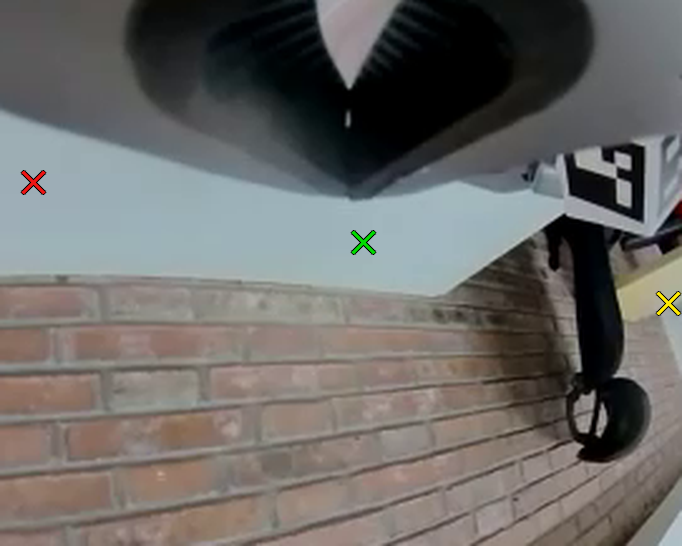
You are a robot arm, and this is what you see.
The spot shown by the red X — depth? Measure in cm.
About 30.7 cm
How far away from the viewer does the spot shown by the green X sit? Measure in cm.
About 55.2 cm
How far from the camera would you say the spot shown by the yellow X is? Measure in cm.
About 124.3 cm
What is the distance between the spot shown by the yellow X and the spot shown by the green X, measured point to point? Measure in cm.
About 141.6 cm
